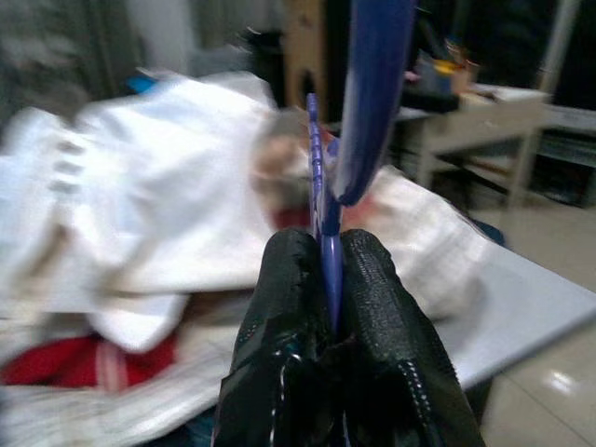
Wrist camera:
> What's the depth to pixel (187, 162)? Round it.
0.28 metres.
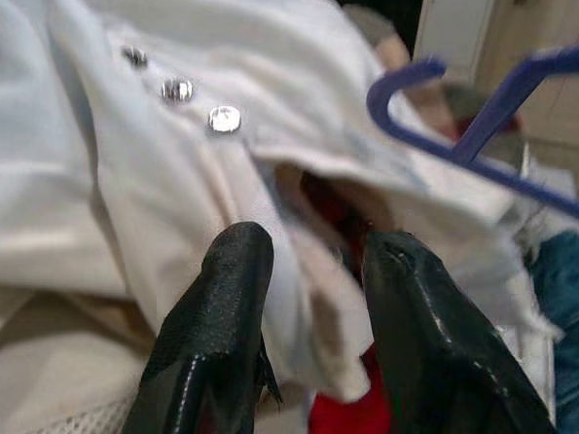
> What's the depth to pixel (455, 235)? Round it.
0.13 metres.
